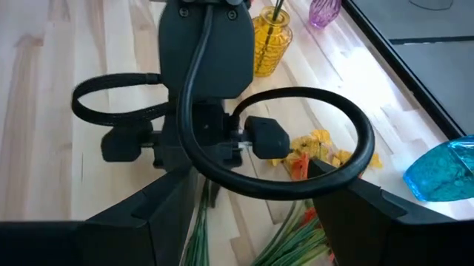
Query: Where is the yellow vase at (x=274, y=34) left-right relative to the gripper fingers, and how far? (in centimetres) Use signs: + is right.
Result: +4.6
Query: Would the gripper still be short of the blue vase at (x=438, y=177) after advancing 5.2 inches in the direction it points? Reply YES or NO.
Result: YES
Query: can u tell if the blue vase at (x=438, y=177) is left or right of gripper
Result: right
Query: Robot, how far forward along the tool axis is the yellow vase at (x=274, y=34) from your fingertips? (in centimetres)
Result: 28.5
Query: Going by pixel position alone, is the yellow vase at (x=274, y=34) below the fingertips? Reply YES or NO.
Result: NO
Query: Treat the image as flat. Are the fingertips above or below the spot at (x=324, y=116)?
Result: below
